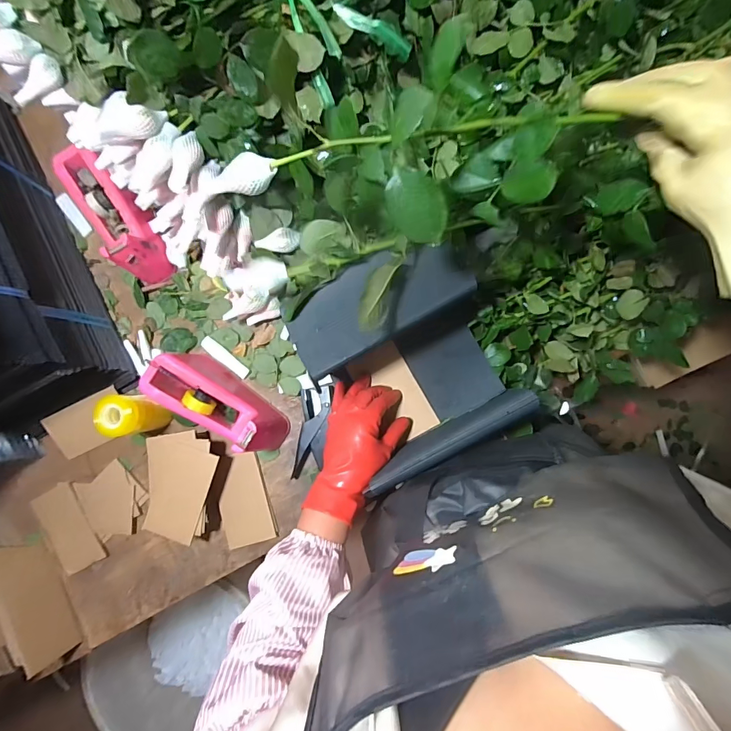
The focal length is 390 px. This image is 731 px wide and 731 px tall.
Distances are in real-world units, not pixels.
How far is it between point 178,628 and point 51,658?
0.79 m

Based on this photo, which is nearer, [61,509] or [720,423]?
[61,509]

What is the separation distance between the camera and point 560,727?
6.61 inches

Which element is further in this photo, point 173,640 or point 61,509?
point 173,640

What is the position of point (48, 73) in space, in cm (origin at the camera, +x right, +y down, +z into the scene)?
(-37.2, -34.2, 45.9)

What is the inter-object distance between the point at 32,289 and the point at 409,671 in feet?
2.09

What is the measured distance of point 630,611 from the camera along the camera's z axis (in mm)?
186

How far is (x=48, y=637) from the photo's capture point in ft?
2.13

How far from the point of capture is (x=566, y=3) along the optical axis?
54.5 centimetres

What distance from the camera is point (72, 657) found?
671mm

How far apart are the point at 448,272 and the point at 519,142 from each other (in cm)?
14.4

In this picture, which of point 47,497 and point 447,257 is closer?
point 447,257

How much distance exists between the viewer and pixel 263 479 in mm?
640

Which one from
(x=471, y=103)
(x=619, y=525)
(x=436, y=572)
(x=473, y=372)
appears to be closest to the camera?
(x=619, y=525)

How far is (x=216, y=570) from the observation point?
25.43 inches

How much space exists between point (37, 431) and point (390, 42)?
0.80m

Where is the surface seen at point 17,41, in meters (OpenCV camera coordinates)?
(-0.387, -0.360, 0.436)

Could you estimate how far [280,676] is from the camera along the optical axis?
34.5 cm

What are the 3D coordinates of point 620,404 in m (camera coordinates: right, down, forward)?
(0.870, 0.134, 1.335)

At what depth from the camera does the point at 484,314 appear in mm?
541

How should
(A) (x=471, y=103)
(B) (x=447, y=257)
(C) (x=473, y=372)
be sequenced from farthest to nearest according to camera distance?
1. (C) (x=473, y=372)
2. (B) (x=447, y=257)
3. (A) (x=471, y=103)

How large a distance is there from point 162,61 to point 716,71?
1.630 feet

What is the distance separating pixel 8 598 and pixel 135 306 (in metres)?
0.49
